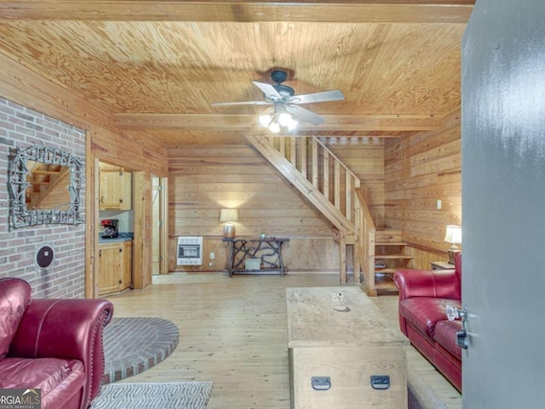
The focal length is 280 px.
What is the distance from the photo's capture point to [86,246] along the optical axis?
3.33 m

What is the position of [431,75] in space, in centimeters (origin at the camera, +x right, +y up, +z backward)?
(148, 120, -257)

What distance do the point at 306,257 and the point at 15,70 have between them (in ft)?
15.5

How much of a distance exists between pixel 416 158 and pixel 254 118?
265 cm

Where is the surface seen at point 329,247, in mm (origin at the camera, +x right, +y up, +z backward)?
(1130, -855, -5575)

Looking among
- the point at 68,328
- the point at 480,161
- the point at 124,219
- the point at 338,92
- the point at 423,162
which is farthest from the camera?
the point at 124,219

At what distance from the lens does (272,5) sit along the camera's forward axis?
5.11 feet

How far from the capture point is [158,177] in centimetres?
559

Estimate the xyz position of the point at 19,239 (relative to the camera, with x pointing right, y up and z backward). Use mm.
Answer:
(-2139, -301, -2520)

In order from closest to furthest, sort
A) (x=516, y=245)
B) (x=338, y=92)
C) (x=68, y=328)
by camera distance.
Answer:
(x=516, y=245) → (x=68, y=328) → (x=338, y=92)

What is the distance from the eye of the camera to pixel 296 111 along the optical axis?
2.78m

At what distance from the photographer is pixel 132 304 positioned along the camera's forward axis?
4.03 m

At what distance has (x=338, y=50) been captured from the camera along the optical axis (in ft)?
7.16

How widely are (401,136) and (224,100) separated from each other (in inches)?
127

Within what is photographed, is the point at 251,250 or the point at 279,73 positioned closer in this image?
the point at 279,73

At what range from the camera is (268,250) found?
5.65 m

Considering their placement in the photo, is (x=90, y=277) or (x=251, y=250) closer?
(x=90, y=277)

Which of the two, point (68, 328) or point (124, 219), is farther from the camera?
point (124, 219)

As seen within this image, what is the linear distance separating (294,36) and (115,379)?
2.93 meters

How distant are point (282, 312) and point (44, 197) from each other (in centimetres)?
281

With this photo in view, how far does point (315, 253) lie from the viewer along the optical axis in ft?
18.3

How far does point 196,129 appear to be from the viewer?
154 inches

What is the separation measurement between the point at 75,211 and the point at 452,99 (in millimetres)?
4344
